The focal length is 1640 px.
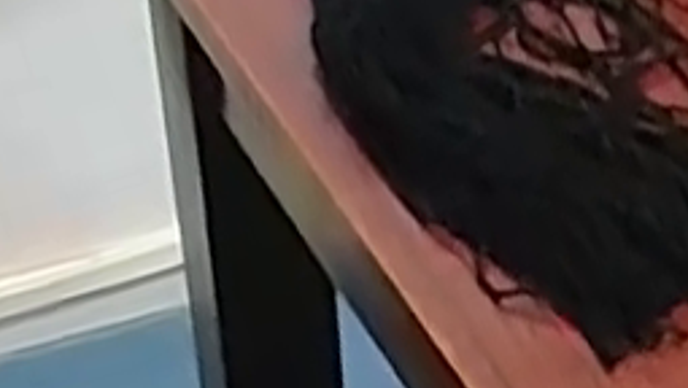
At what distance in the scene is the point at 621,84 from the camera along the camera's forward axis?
456mm

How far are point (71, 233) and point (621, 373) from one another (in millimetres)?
1129

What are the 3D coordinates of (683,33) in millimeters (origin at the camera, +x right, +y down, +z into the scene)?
(102, -48, 487)

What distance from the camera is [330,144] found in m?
0.442

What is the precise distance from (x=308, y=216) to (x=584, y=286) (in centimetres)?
21.8

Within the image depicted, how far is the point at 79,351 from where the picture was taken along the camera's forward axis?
149.8cm

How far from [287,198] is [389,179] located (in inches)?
6.74

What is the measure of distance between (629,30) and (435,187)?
109mm

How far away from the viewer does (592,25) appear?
0.488 m

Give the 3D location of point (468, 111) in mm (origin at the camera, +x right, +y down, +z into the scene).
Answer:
(31, -21, 414)

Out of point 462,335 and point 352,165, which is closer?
point 462,335

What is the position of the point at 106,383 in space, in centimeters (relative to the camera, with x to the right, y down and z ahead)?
(-21.2, 17.0, 148.2)

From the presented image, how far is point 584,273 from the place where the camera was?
0.375 metres

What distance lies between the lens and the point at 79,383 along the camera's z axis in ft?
4.849

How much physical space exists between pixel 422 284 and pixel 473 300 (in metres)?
0.012

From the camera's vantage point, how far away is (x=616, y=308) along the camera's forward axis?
1.209 feet

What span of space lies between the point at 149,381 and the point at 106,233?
0.138 meters

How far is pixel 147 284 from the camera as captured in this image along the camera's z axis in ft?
5.054

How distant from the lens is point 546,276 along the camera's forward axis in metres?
0.378
